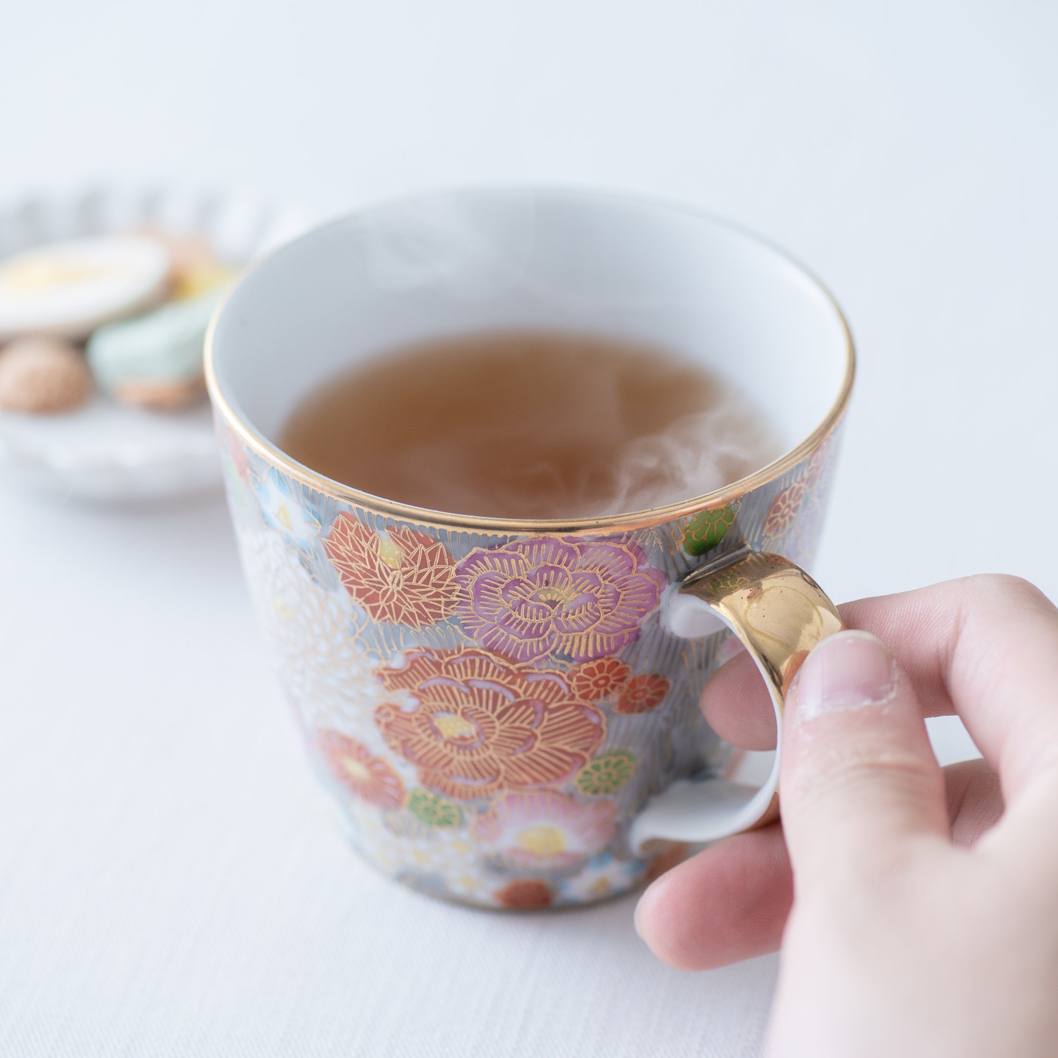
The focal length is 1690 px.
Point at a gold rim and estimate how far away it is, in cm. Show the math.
Location: (544, 525)
Opposite edges: (247, 445), (845, 403)
Apparent size = sqrt((845 - 247)^2 + (445 - 403)^2) = 599 px
Physical size ≈ 7.5 cm
Depth = focal length * physical size / apparent size = 1690 * 7.5 / 599 = 21.2 cm
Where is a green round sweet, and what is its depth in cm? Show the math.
Location: (153, 345)
Opposite edges: (92, 369), (219, 299)
Apparent size = sqrt((219 - 92)^2 + (369 - 299)^2) = 145 px
Physical size ≈ 3.1 cm
Depth = focal length * physical size / apparent size = 1690 * 3.1 / 145 = 36.1 cm
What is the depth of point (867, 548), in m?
0.326
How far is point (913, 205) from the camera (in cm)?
43.1
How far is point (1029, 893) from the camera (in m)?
0.191
